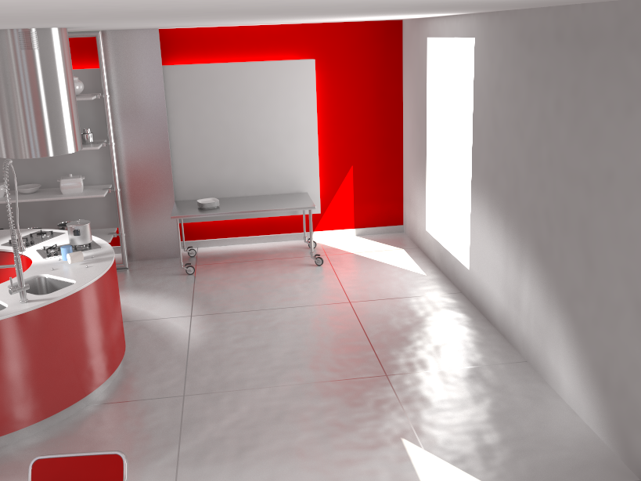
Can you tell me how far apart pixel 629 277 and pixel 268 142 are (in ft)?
16.2

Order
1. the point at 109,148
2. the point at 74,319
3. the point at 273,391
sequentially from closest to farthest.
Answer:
1. the point at 74,319
2. the point at 273,391
3. the point at 109,148

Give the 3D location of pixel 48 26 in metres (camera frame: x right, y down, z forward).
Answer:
(-1.82, -1.43, 4.59)

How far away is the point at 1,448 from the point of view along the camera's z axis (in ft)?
14.7

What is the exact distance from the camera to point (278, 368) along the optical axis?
17.7 ft

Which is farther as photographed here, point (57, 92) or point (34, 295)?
point (57, 92)

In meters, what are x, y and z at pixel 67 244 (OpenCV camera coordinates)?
(-2.09, 0.03, 5.73)

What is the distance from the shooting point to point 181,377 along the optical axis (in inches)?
209

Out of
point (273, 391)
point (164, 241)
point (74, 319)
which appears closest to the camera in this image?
point (74, 319)

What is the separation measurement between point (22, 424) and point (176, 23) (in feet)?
10.3

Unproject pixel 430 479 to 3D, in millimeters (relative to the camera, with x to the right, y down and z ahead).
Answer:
(633, 1371, 4014)

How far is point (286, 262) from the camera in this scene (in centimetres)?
788

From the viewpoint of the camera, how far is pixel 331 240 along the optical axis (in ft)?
28.3

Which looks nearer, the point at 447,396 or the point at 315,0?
the point at 315,0

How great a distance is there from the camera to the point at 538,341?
5.13 metres

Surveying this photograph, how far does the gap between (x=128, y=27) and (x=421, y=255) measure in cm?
395

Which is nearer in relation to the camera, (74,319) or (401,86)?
(74,319)

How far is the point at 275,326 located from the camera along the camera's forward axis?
617 cm

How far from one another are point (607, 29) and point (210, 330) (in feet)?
12.9

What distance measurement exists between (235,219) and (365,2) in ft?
19.4

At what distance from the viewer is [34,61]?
5100 mm

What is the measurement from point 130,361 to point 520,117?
358 cm

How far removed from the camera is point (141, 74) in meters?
7.54
